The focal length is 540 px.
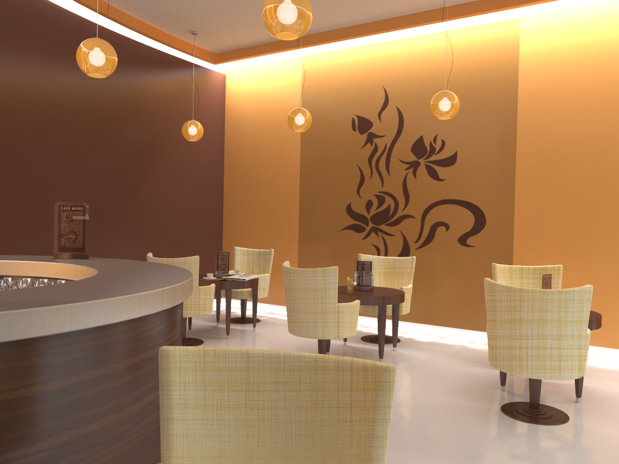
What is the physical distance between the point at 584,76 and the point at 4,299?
612 cm

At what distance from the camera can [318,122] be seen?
25.8ft

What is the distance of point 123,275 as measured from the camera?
289 centimetres

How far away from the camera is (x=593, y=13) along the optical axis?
5922mm

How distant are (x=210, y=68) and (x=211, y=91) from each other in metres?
0.48

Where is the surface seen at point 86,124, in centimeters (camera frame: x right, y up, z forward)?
(-271, 131, 653)

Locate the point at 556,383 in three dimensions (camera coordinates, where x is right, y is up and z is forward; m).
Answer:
(2.22, -1.37, 4.82)

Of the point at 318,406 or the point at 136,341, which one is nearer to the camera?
the point at 318,406

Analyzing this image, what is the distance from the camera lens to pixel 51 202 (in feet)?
19.9

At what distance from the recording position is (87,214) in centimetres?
389

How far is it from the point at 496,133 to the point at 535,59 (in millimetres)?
928

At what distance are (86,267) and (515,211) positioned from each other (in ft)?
16.2

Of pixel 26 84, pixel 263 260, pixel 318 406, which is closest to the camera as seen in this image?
pixel 318 406

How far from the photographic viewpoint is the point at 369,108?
742 cm

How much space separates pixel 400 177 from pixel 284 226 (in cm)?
202

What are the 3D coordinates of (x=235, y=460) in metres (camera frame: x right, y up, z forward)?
(-0.24, -0.73, 1.72)

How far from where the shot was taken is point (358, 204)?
7520mm

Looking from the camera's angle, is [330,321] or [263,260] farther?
[263,260]

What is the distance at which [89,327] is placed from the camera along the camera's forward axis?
77.9 inches

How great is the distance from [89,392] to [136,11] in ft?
19.4

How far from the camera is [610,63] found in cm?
583

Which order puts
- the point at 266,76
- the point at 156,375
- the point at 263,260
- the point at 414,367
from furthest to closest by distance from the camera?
the point at 266,76 > the point at 263,260 > the point at 414,367 > the point at 156,375
